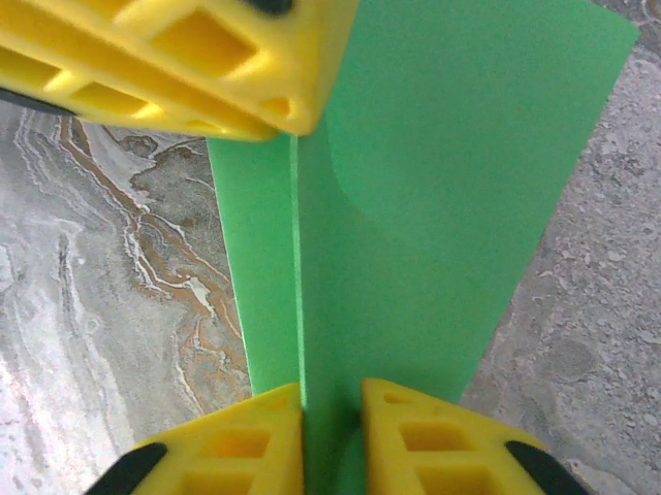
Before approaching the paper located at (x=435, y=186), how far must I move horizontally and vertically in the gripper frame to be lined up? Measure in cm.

2.7cm right; 4.1cm up

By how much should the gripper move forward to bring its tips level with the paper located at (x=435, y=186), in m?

Roughly 0.035m

